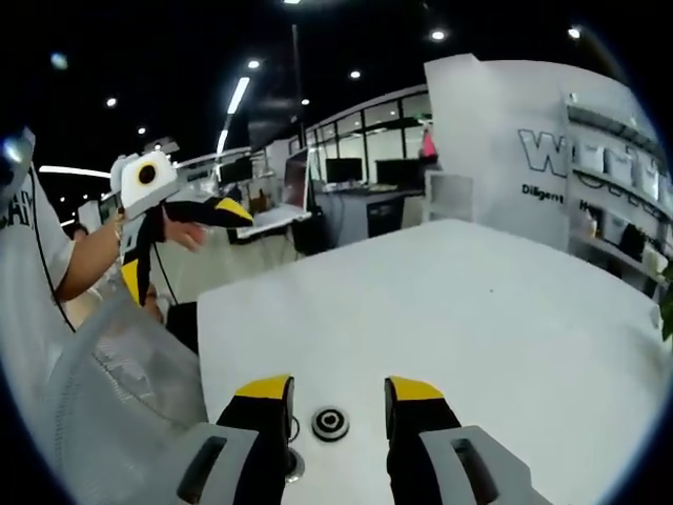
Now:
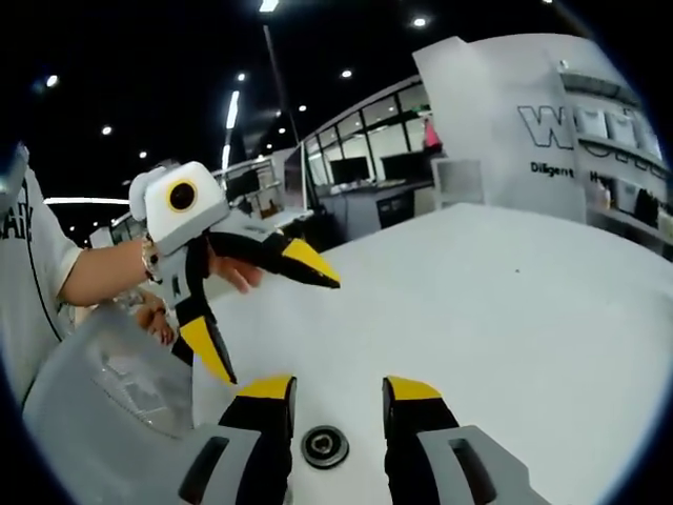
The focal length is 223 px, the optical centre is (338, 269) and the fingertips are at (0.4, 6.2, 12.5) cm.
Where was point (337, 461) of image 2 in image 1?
[342, 434]
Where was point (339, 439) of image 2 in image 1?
[343, 418]
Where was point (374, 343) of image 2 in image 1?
[367, 342]
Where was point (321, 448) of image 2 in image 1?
[329, 423]
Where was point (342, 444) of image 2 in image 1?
[345, 422]
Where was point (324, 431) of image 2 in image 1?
[331, 410]
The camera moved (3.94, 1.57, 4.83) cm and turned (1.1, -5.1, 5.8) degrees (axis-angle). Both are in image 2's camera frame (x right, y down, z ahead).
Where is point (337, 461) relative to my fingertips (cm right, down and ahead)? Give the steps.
In image 1: (342, 434)
Lens distortion: too large to triangulate
Estimated depth ≈ 13.4 cm
Right of the camera ≈ -0.2 cm
Down from the camera ≈ 16.0 cm
Offset = (right, down, depth) - fingertips = (-0.2, 16.0, 13.4) - (0.4, 6.2, 12.5) = (-0.6, 9.8, 0.9) cm
Between the fingers? no
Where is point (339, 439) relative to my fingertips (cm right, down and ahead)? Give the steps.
In image 1: (343, 418)
Lens distortion: too large to triangulate
Estimated depth ≈ 15.2 cm
Right of the camera ≈ 0.0 cm
Down from the camera ≈ 14.7 cm
Offset = (right, down, depth) - fingertips = (0.0, 14.7, 15.2) - (0.4, 6.2, 12.5) = (-0.4, 8.5, 2.7) cm
Between the fingers? no
